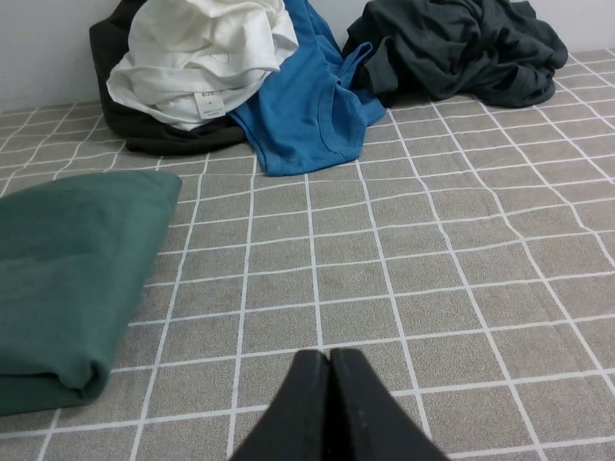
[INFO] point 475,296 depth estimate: 36.5 centimeters
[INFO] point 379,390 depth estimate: 9.5 centimeters
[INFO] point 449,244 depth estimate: 41.3 centimeters
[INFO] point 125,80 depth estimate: 59.0 centimeters
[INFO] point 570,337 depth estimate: 32.7 centimeters
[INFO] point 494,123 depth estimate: 57.2 centimeters
